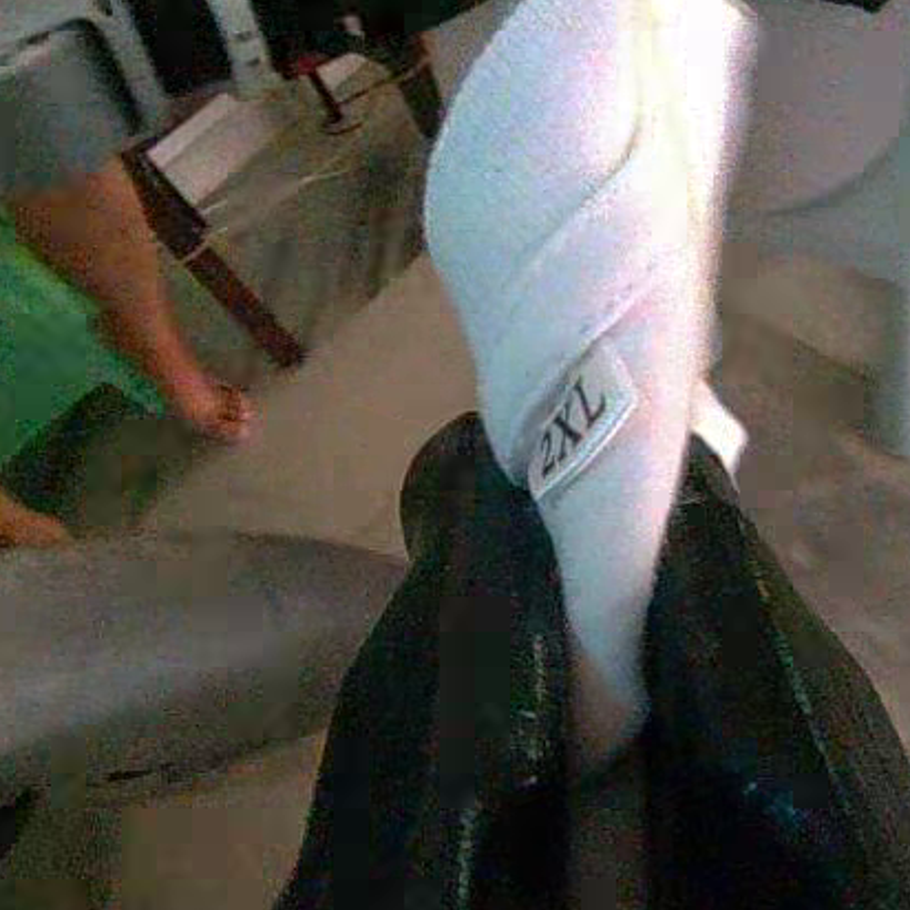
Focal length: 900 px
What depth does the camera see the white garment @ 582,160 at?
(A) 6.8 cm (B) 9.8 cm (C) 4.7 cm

(A) 6.8 cm

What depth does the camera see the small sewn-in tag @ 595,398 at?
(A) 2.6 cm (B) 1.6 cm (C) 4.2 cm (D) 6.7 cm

(D) 6.7 cm

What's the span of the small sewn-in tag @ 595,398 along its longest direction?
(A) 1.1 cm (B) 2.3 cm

(A) 1.1 cm

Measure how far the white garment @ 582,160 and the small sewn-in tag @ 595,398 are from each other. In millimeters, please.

18 mm.

